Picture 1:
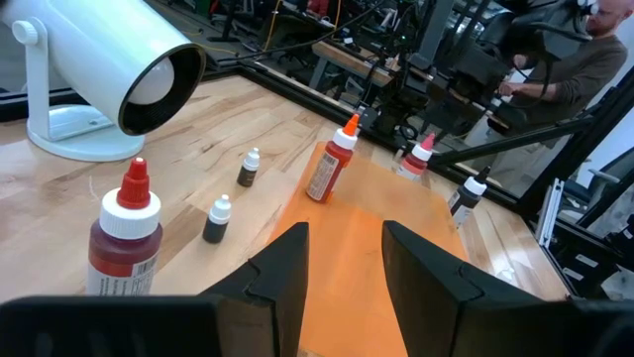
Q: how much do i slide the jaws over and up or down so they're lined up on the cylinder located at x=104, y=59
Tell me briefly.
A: I'd say 18.3 centimeters to the left and 6.0 centimeters up.
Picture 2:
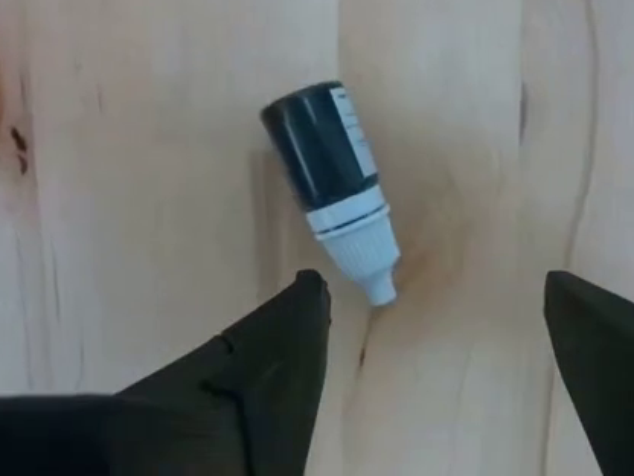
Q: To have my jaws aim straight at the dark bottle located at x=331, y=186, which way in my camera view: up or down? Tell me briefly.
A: That's a move up.
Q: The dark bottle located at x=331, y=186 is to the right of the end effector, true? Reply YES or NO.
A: NO
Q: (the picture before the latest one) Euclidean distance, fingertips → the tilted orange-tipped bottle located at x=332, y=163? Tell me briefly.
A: Close to 28.9 centimeters.
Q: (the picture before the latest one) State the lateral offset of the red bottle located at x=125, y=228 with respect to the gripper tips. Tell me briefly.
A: Just about 10.7 centimeters to the left.
